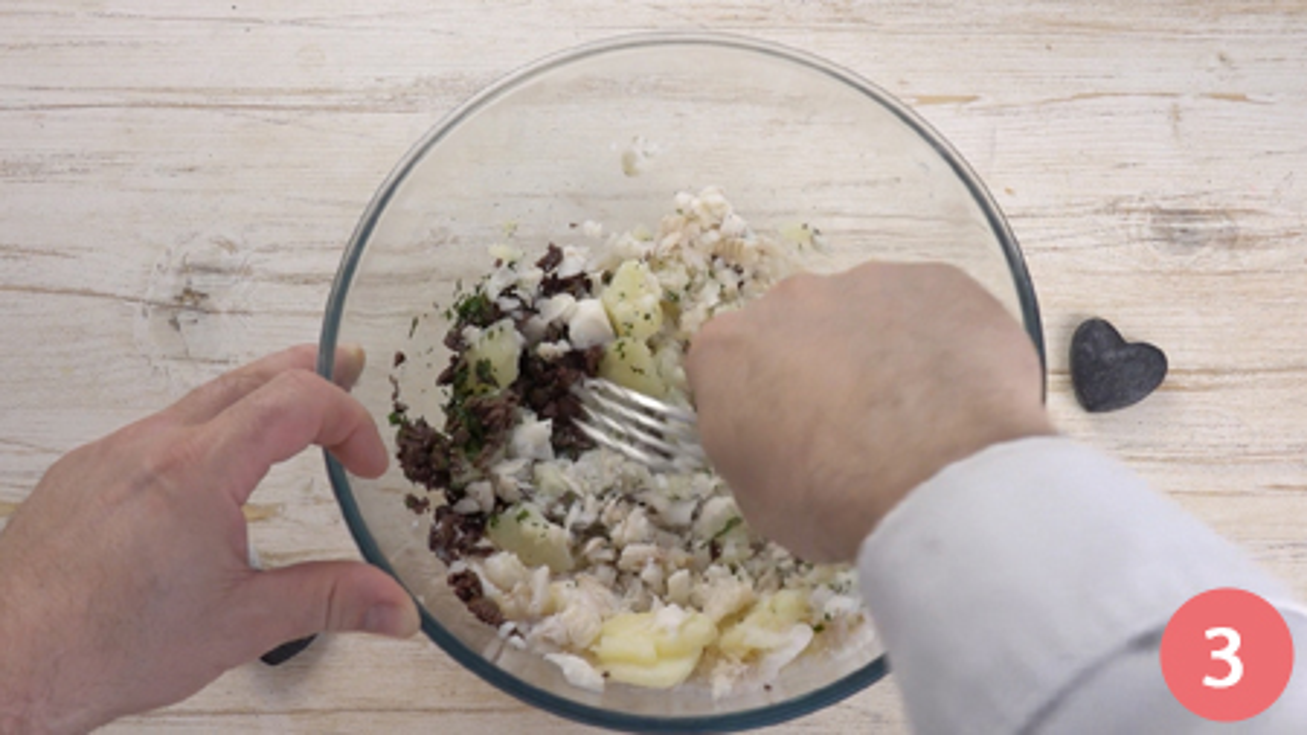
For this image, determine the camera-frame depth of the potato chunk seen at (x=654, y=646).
42.0 cm

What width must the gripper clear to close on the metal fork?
2.2 cm

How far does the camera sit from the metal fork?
45.0 cm

